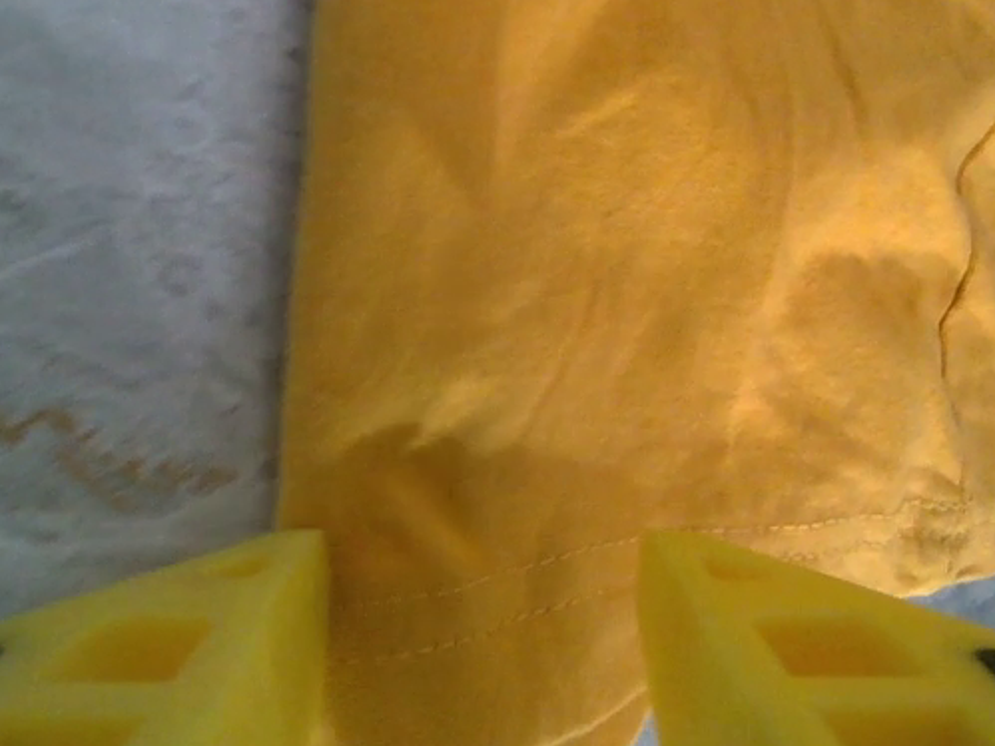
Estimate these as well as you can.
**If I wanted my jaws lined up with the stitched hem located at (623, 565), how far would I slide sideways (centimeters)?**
2.0 centimeters to the right

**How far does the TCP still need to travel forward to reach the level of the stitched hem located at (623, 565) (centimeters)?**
Approximately 1.4 centimeters

